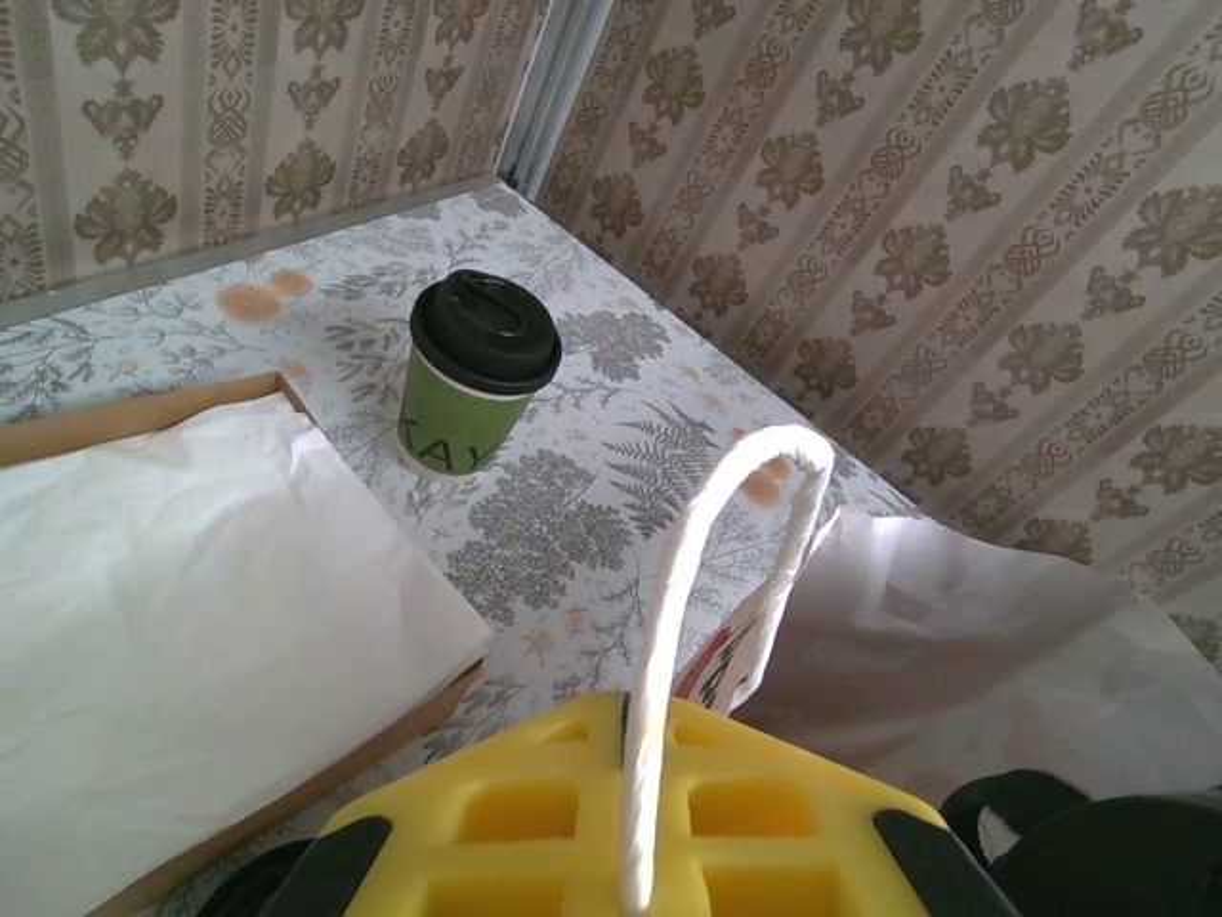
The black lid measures 0.086 m across.
